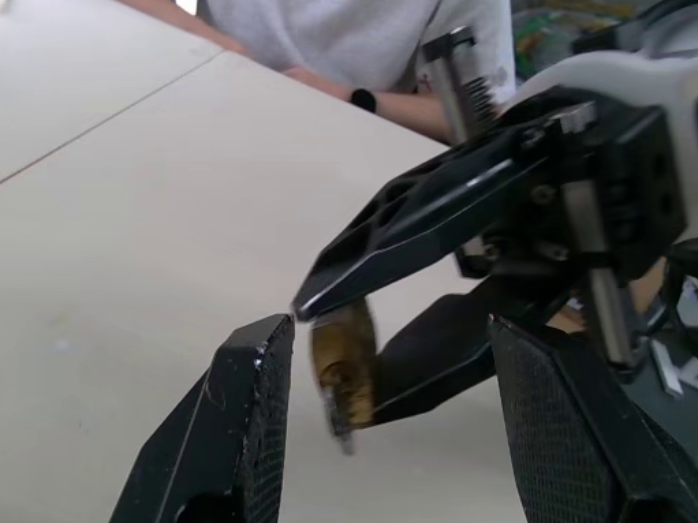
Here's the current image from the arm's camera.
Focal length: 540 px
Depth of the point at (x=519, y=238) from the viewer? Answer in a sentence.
Looking through the camera, the point at (x=519, y=238) is about 14.6 centimetres away.
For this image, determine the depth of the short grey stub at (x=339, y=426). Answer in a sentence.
Seen from the camera, the short grey stub at (x=339, y=426) lies at a depth of 11.7 centimetres.
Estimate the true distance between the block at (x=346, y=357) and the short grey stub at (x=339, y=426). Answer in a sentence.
The 3D distance between the block at (x=346, y=357) and the short grey stub at (x=339, y=426) comes to 1.8 centimetres.
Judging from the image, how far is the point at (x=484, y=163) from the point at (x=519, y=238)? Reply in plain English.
Straight-line distance, the point at (x=484, y=163) to the point at (x=519, y=238): 2.9 centimetres.
